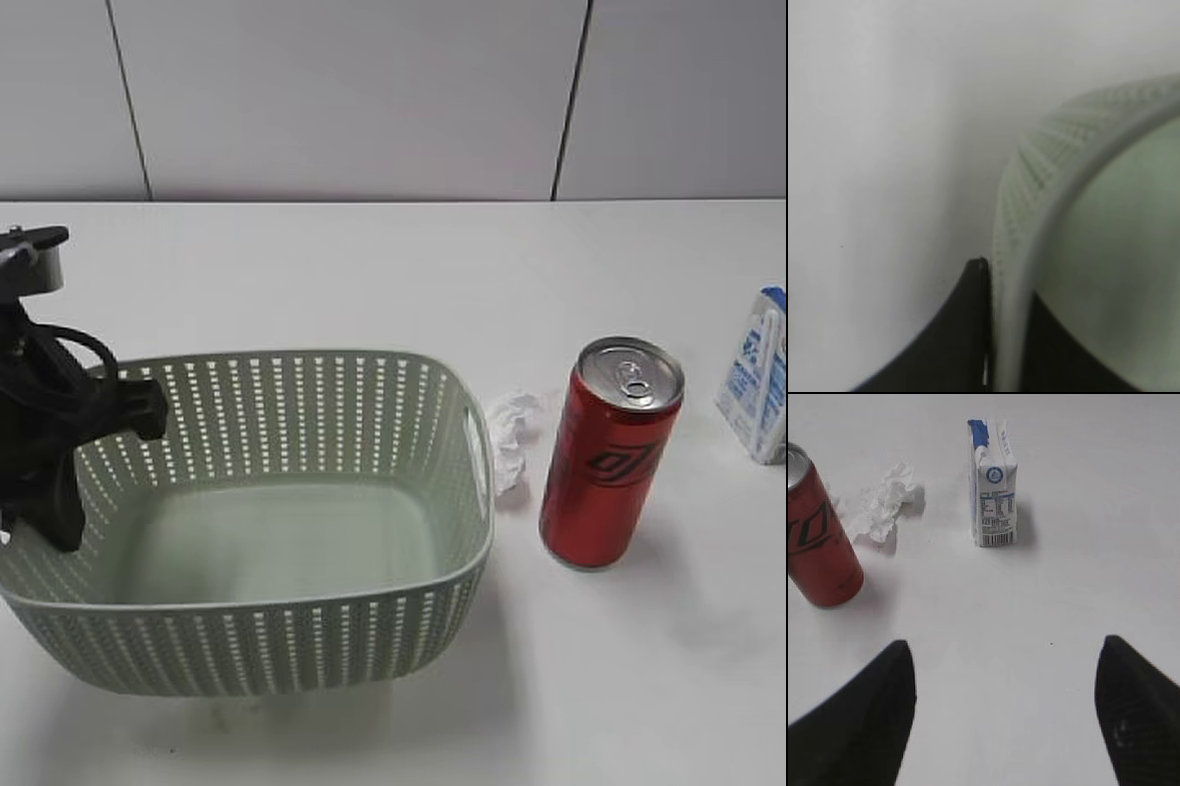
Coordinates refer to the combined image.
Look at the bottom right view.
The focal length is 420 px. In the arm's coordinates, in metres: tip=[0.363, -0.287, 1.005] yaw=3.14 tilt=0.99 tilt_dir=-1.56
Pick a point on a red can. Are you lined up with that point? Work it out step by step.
Red can: at (802, 528)
Where the gripper would land if it went straight down: (1010, 784)
Gap right in the picture ≈ -0.142 m
Gap up in the picture ≈ 0.151 m
Picture right, in the arm's axes = (cos(yaw), sin(yaw)) = (cos(3.14), sin(3.14)) = (-1.000, 0.002)
Picture up, in the arm's axes = (-sin(yaw), cos(yaw)) = (-0.002, -1.000)
Move = gap right × picture right + gap up × picture up = -0.142 × (-1.000, 0.002) + 0.151 × (-0.002, -1.000) = (0.142, -0.151) m
Target = tip + move = (0.363, -0.287) + (0.142, -0.151) = (0.505, -0.438) m
Distance to move = √(0.142² + (-0.151)²) = 0.207 m
Lined up (within 0.02 m)? 0.207 ≥ 0.02, so no
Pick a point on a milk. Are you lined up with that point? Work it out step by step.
Milk: at (993, 483)
Where the gripper would land if it went straight down: (1010, 784)
Gap right in the picture ≈ -0.010 m
Gap up in the picture ≈ 0.217 m
Picture right, in the arm's axes = (cos(yaw), sin(yaw)) = (cos(3.14), sin(3.14)) = (-1.000, 0.002)
Picture up, in the arm's axes = (-sin(yaw), cos(yaw)) = (-0.002, -1.000)
Move = gap right × picture right + gap up × picture up = -0.010 × (-1.000, 0.002) + 0.217 × (-0.002, -1.000) = (0.010, -0.217) m
Target = tip + move = (0.363, -0.287) + (0.010, -0.217) = (0.373, -0.504) m
Distance to move = √(0.010² + (-0.217)²) = 0.217 m
Lined up (within 0.02 m)? 0.217 ≥ 0.02, so no
